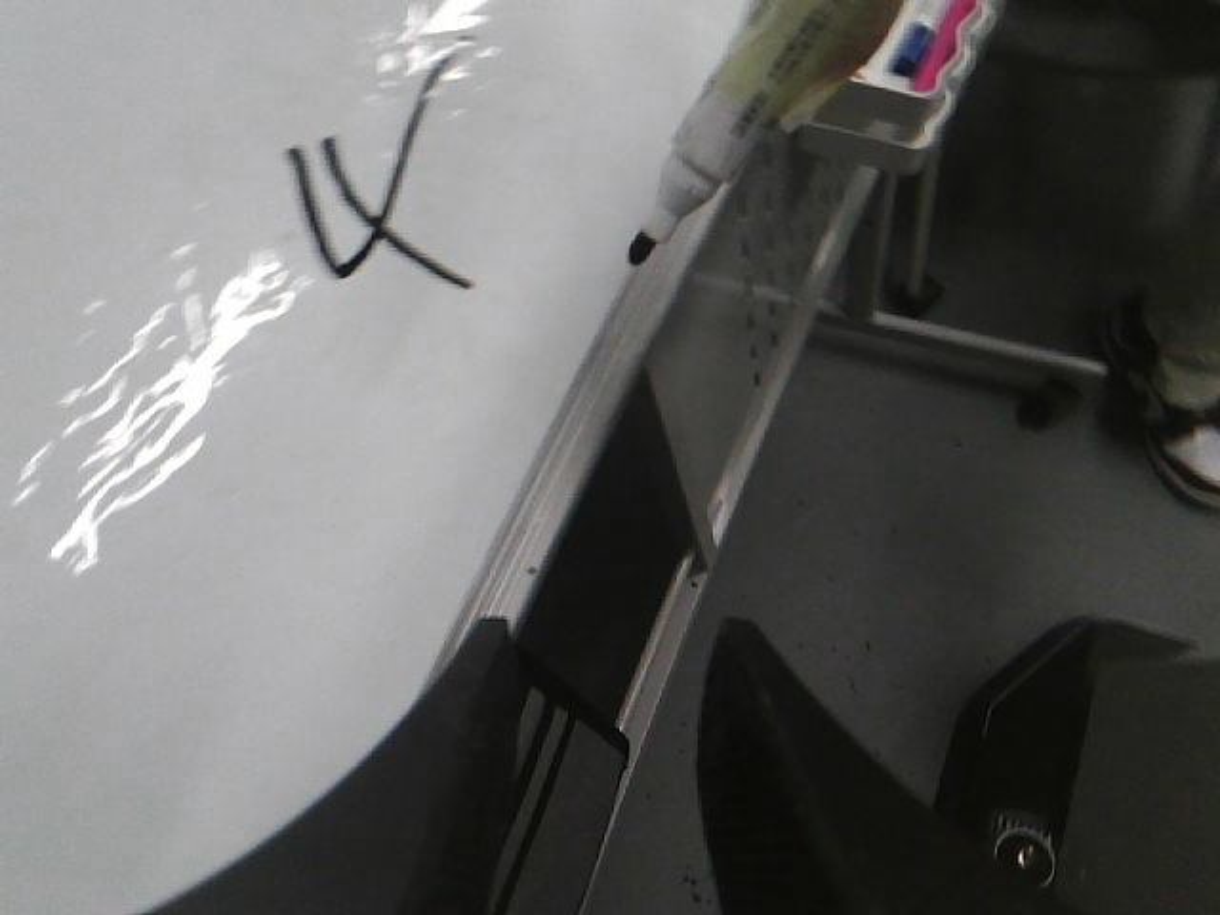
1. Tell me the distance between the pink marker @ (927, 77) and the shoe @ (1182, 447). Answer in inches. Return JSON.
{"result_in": 29.4}
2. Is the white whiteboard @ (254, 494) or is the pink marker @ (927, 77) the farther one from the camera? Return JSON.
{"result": "pink marker"}
